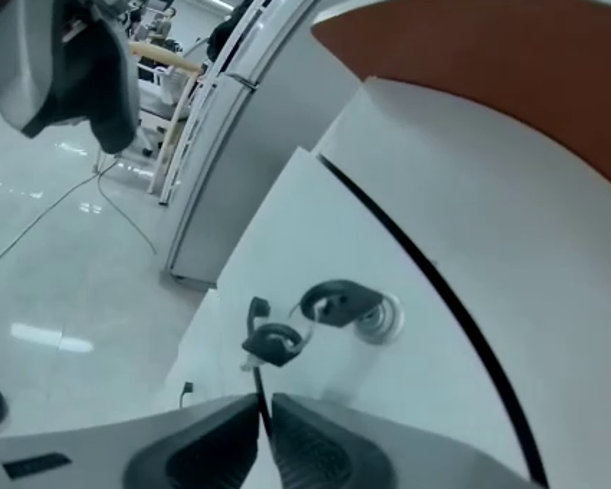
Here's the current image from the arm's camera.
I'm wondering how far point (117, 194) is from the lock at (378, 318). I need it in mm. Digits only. 1246
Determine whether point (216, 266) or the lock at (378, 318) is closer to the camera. lock at (378, 318)
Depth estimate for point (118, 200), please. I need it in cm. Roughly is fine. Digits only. 83
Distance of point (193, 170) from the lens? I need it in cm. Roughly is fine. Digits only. 55
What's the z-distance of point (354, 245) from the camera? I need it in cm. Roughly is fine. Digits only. 13
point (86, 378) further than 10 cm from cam yes
